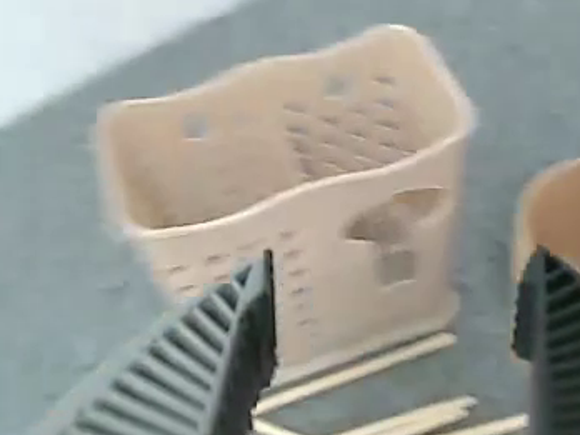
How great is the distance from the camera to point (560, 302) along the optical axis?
0.112 metres

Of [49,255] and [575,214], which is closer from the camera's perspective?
[575,214]

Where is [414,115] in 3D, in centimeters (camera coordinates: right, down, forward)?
(6.0, -4.9, 35.6)

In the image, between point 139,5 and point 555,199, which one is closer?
point 555,199

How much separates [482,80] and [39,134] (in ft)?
1.036

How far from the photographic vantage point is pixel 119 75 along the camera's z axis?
1.855ft

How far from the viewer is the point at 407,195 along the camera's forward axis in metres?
0.320

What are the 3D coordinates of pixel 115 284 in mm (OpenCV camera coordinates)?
(-104, 39, 462)

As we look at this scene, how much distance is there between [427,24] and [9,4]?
0.295 meters

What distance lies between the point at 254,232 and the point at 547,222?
147 millimetres

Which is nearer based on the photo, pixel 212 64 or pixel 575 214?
pixel 575 214

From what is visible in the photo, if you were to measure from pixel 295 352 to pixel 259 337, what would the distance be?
279 mm

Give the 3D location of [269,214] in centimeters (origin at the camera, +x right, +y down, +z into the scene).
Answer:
(-0.8, -0.1, 29.1)

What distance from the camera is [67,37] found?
0.541 meters

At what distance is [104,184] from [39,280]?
0.075 m

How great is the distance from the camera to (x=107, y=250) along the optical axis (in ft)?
1.560

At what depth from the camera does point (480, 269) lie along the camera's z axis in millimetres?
434

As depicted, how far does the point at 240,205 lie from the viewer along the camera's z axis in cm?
39.6

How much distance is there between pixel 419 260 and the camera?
359 mm

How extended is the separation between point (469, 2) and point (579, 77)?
0.109 m

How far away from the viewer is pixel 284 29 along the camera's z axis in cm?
57.2

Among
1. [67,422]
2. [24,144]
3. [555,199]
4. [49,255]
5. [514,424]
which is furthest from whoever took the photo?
[24,144]

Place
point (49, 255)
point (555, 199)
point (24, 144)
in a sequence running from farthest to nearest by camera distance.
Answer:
point (24, 144) → point (49, 255) → point (555, 199)
